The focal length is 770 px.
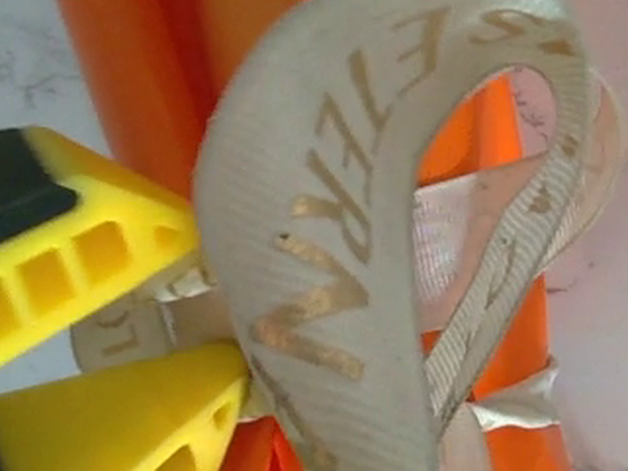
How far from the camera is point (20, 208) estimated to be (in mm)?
129

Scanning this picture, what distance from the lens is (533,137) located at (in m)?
0.21

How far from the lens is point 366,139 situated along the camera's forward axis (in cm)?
7.6

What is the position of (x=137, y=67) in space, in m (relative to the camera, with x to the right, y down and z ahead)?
(-0.046, -0.044, 0.210)

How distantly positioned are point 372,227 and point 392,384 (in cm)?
1.5

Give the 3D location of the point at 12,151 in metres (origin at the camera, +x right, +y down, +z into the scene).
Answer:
(-0.054, -0.015, 0.145)

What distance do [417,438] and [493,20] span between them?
4.8 cm

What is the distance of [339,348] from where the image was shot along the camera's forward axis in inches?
2.73

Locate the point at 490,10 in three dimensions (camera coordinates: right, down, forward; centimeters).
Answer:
(2.0, -2.5, 8.5)

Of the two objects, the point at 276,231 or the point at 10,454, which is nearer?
the point at 276,231

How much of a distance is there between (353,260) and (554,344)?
0.15 meters

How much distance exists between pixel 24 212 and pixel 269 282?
72 mm

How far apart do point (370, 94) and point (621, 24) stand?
14.4 cm

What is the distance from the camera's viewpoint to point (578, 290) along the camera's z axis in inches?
7.87

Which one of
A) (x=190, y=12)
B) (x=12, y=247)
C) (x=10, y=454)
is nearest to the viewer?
(x=12, y=247)

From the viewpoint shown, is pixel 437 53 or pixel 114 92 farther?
pixel 114 92

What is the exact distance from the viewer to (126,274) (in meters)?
0.15

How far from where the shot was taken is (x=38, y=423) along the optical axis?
17.9 cm

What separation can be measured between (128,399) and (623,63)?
5.82 inches

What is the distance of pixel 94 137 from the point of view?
1.016 ft

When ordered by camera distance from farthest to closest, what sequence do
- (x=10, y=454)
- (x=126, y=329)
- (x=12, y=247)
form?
1. (x=126, y=329)
2. (x=10, y=454)
3. (x=12, y=247)

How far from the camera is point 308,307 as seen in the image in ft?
0.23
